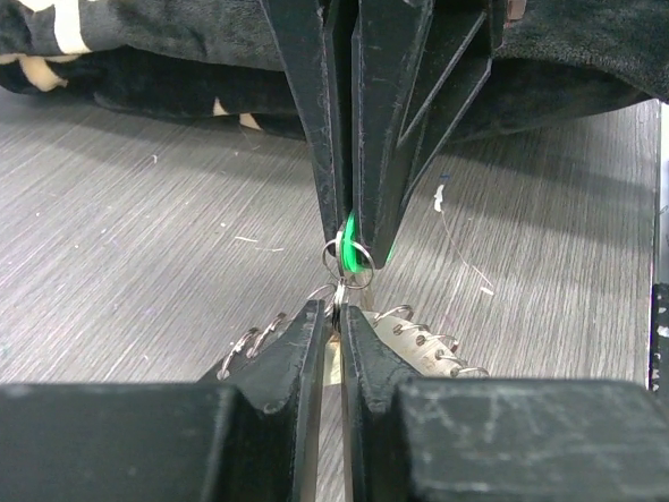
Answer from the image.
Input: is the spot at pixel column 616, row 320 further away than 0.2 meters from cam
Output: yes
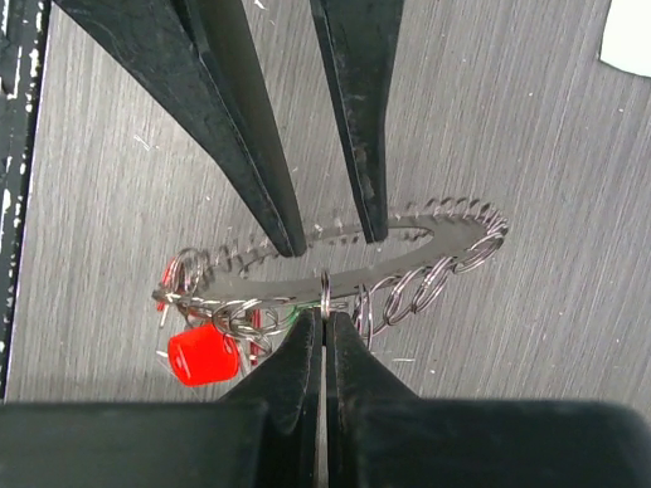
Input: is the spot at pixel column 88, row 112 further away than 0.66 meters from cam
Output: no
